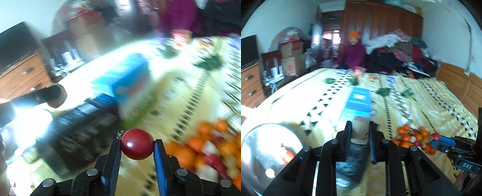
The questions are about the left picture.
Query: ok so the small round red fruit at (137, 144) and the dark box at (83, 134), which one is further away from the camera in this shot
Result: dark box
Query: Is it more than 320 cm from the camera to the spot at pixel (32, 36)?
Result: no
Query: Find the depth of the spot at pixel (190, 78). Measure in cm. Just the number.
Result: 51.5
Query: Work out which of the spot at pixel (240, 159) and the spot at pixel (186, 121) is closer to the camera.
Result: spot at pixel (240, 159)
